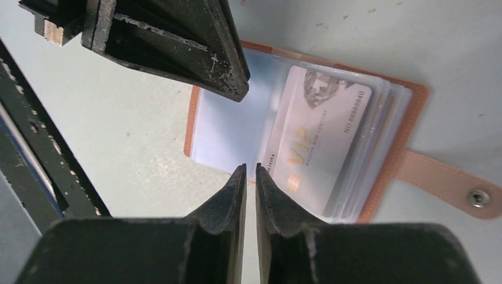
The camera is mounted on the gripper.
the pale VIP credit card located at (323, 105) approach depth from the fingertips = 3.4 cm.
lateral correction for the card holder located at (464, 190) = Right.
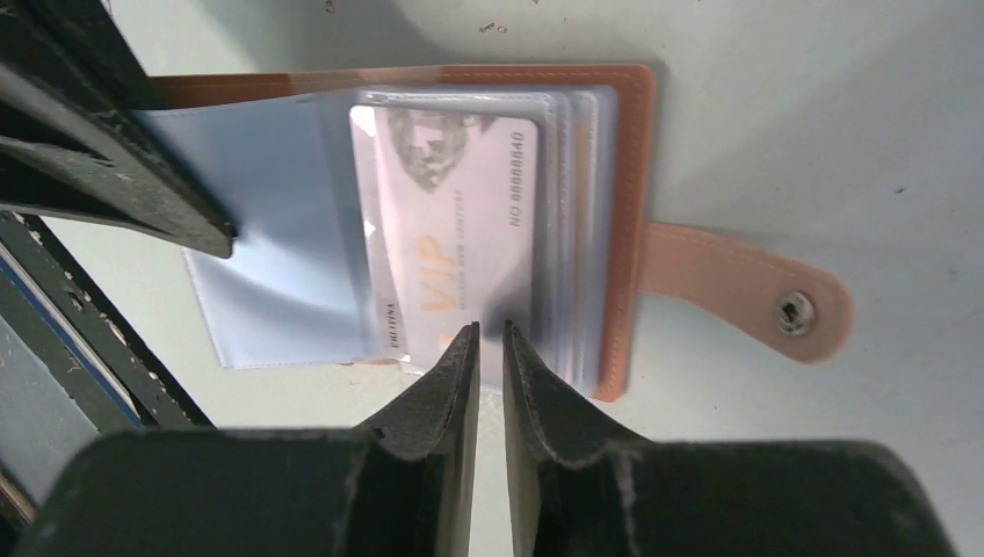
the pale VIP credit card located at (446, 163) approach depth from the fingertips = 2.1 cm.
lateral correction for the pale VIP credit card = Left.
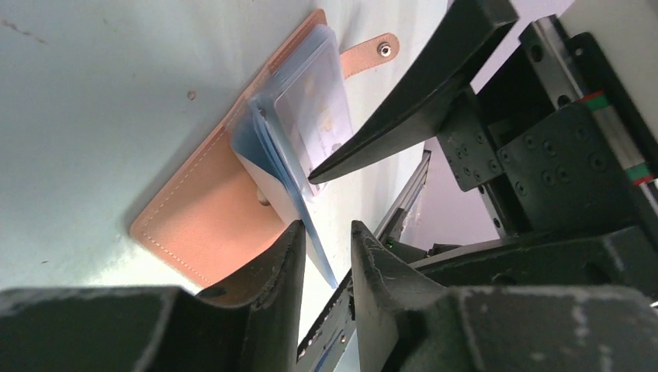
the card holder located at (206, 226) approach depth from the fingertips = 0.5 cm.
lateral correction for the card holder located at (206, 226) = Left.
